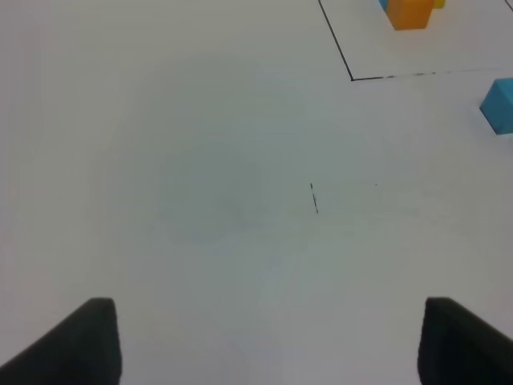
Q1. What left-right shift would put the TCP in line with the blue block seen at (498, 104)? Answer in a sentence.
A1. With respect to the gripper tips, the lateral displacement of the blue block seen at (498, 104) is 9.2 inches right.

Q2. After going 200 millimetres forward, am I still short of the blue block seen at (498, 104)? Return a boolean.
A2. True

